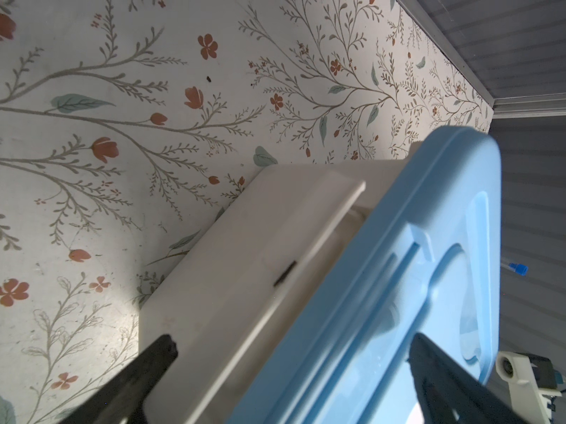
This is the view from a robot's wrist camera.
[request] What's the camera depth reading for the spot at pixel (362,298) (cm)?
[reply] 9.1 centimetres
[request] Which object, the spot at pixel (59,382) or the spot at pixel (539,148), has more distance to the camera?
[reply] The spot at pixel (539,148)
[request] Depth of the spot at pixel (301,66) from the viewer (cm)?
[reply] 24.8 centimetres
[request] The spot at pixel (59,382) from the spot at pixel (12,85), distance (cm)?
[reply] 19.7 centimetres
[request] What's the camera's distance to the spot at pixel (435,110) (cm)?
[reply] 42.3 centimetres
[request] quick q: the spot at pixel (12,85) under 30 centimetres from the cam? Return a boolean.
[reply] True
